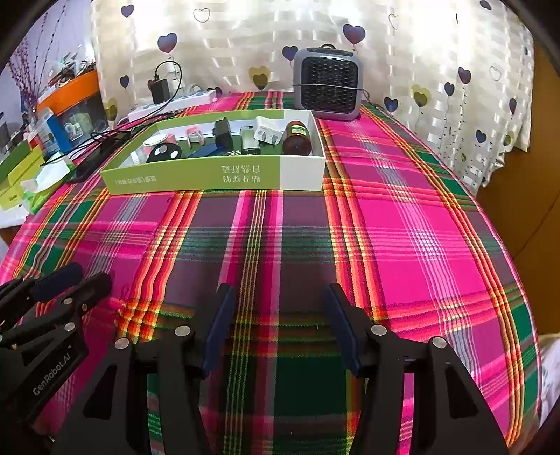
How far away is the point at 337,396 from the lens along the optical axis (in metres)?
0.084

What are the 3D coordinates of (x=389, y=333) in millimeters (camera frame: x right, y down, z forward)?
(44, 39, 71)

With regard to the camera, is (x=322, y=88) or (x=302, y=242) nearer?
(x=302, y=242)

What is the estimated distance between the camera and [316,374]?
0.306 feet

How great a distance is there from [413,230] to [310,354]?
132mm

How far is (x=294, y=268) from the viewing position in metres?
0.138

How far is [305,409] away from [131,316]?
11.9 centimetres

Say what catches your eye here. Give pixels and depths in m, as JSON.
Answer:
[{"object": "white plug", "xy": [268, 131], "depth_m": 0.237}, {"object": "grey fan heater", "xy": [327, 82], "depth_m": 0.278}, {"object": "brown jar", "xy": [296, 138], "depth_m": 0.205}, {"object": "black round remote", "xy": [165, 153], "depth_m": 0.211}]

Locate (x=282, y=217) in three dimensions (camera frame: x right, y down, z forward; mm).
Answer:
(3, -13, 168)

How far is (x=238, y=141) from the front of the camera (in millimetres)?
261

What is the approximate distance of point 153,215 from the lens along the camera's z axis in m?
0.173

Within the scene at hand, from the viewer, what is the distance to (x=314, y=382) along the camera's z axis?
0.090m

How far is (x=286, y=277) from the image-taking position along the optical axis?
5.25 inches

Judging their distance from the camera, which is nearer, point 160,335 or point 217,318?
point 217,318

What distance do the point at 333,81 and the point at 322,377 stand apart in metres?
0.374

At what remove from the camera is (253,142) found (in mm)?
235

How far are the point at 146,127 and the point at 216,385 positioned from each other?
488mm

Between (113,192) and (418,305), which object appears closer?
(418,305)
